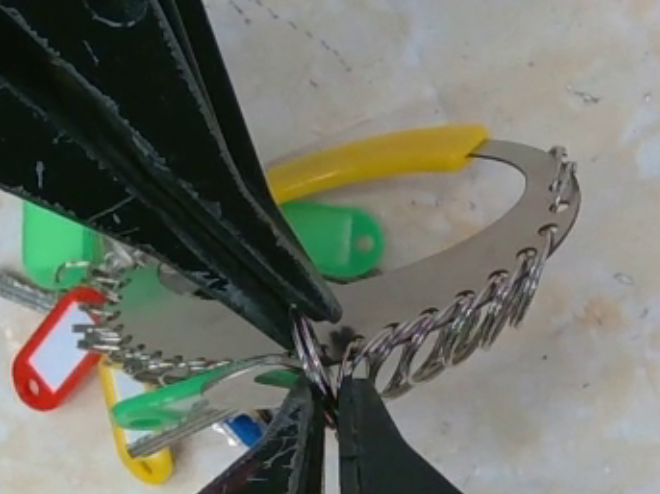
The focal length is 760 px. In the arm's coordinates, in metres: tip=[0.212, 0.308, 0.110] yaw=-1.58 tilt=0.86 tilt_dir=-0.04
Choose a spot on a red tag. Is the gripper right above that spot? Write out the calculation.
Red tag: at (49, 366)
Where the gripper would land: (335, 348)
Error right in the picture ≈ -0.093 m
Error up in the picture ≈ -0.006 m
Picture right, in the arm's axes = (cos(yaw), sin(yaw)) = (cos(-1.58), sin(-1.58)) = (-0.009, -1.000)
Picture up, in the arm's axes = (-sin(yaw), cos(yaw)) = (1.000, -0.009)
Move = error right × picture right + error up × picture up = -0.093 × (-0.009, -1.000) + (-0.006) × (1.000, -0.009) = (-0.005, 0.093) m
New position = tip + move = (0.212, 0.308) + (-0.005, 0.093) = (0.207, 0.401) m
Distance to move = √((-0.005)² + 0.093²) = 0.093 m
Lined up (within 0.02 m)? 0.093 ≥ 0.02, so no
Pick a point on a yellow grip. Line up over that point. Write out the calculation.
Yellow grip: at (439, 148)
Where the gripper would land: (335, 348)
Error right in the picture ≈ 0.031 m
Error up in the picture ≈ 0.062 m
Picture right, in the arm's axes = (cos(yaw), sin(yaw)) = (cos(-1.58), sin(-1.58)) = (-0.009, -1.000)
Picture up, in the arm's axes = (-sin(yaw), cos(yaw)) = (1.000, -0.009)
Move = error right × picture right + error up × picture up = 0.031 × (-0.009, -1.000) + 0.062 × (1.000, -0.009) = (0.062, -0.032) m
New position = tip + move = (0.212, 0.308) + (0.062, -0.032) = (0.274, 0.276) m
Distance to move = √(0.062² + (-0.032)²) = 0.070 m
Lined up before moving (within 0.02 m)? 0.070 ≥ 0.02, so no
